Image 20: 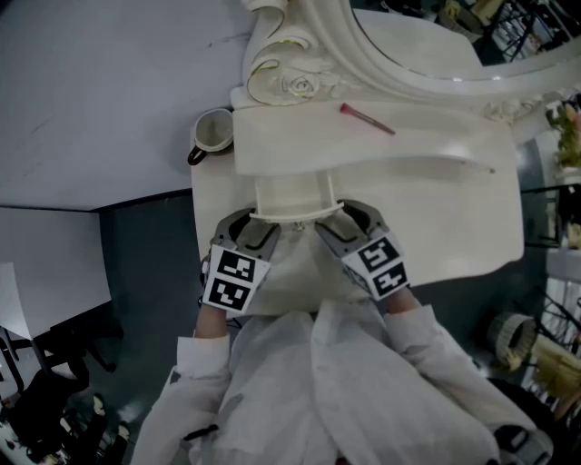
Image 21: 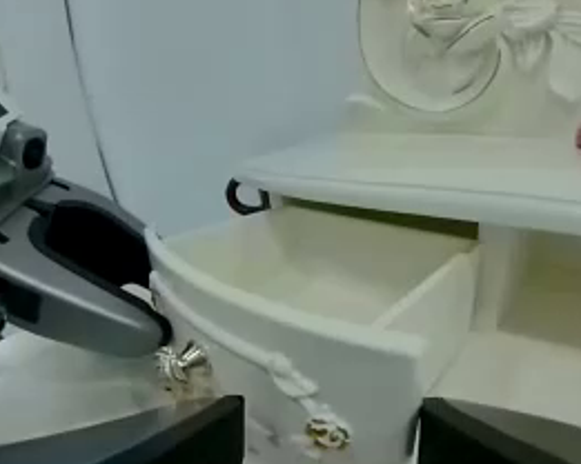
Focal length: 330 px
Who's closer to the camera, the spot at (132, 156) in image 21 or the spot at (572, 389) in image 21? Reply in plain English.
Out of the spot at (132, 156) in image 21 and the spot at (572, 389) in image 21, closest to the camera is the spot at (572, 389) in image 21.
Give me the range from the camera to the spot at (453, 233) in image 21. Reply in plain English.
Measured from the camera, the spot at (453, 233) in image 21 is 14.6cm away.
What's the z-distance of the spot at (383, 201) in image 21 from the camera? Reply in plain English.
The spot at (383, 201) in image 21 is at a depth of 13.9cm.
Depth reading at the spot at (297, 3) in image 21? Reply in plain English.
The image puts the spot at (297, 3) in image 21 at a depth of 32.4cm.
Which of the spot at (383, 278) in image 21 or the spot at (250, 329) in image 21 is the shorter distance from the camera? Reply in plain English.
Between the spot at (250, 329) in image 21 and the spot at (383, 278) in image 21, the nearer to the camera turns out to be the spot at (250, 329) in image 21.
